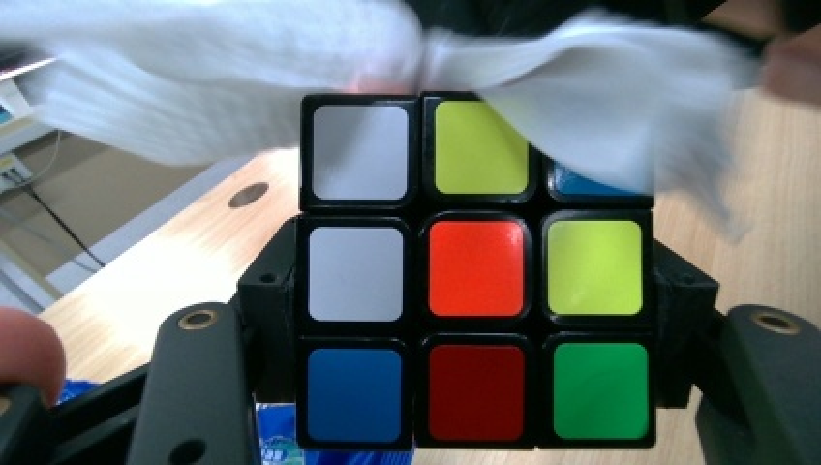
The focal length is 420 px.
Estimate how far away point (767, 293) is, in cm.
20.0
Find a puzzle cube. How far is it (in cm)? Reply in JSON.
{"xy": [475, 281], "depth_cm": 7.1}
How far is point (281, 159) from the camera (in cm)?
53.8
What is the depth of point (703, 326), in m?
0.07
